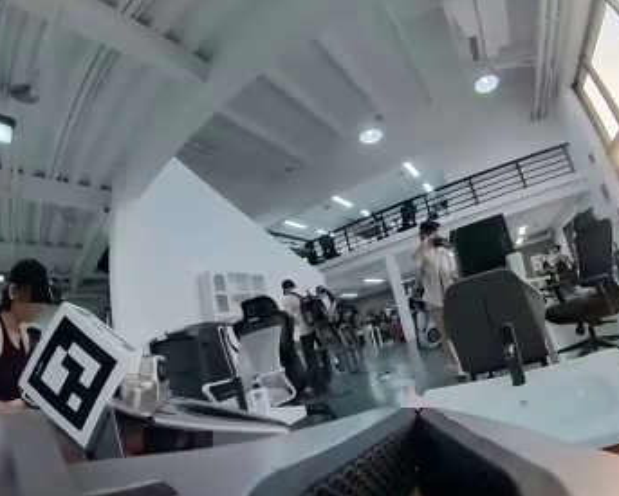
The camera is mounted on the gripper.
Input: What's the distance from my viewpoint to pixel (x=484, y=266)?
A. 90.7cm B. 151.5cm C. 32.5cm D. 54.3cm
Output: B
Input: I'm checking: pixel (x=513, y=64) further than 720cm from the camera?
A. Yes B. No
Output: B
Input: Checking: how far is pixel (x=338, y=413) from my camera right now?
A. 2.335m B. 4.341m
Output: A
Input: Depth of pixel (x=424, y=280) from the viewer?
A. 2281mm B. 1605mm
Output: A
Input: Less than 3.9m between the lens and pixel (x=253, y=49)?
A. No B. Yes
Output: B
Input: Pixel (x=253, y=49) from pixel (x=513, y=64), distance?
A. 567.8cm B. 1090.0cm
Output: A
